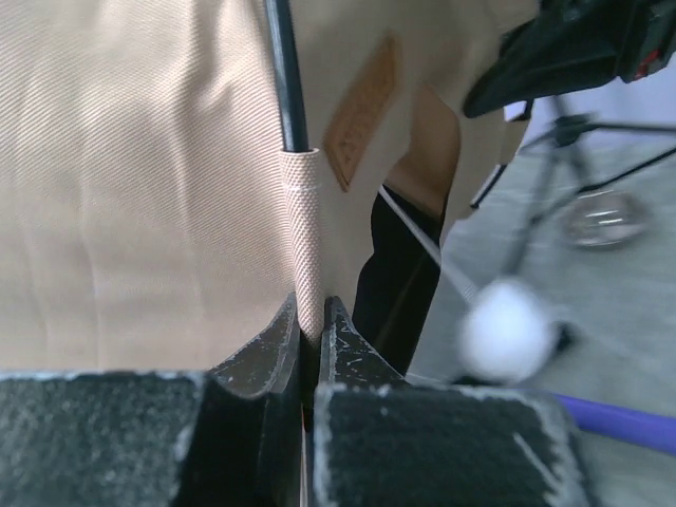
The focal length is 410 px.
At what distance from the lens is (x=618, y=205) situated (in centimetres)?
63.5

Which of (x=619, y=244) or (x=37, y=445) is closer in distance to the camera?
(x=37, y=445)

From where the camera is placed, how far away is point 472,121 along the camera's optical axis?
0.256m

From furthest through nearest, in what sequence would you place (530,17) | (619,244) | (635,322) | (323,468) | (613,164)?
(613,164) > (619,244) > (635,322) > (530,17) > (323,468)

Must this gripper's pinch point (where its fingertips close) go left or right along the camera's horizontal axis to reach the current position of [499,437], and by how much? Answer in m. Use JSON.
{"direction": "right", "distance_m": 0.018}

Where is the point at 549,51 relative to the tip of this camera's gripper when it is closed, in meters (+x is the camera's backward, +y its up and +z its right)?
(-0.054, 0.120, 0.112)

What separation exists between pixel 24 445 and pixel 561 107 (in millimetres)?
727

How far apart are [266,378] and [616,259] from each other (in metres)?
0.670

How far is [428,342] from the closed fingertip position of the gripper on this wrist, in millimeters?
578

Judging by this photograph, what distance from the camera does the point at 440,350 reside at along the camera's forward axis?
66.4 centimetres

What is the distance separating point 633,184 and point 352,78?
72.0 centimetres

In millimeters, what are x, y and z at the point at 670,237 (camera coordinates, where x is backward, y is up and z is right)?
(-573, 27, 468)

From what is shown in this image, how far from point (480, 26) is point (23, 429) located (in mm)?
237

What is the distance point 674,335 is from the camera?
0.487m

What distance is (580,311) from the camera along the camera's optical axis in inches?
22.61

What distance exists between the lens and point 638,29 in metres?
0.188

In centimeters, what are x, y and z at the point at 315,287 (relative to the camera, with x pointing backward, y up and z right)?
(-11.2, -0.9, -0.6)

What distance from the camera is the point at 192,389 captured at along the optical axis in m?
0.034

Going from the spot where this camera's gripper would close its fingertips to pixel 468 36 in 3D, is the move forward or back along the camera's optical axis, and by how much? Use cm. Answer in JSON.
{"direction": "forward", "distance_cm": 5.7}

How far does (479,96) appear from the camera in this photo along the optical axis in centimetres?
22.7

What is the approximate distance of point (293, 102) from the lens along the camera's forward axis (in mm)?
96

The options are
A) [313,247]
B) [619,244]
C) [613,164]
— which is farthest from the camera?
[613,164]

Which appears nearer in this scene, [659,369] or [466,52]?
[466,52]

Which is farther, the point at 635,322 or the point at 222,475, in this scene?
the point at 635,322

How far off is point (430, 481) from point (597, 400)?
56.9 cm

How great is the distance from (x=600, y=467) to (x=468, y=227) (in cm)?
48.4

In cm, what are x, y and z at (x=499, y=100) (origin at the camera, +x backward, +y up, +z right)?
(-23.3, 8.8, 9.2)
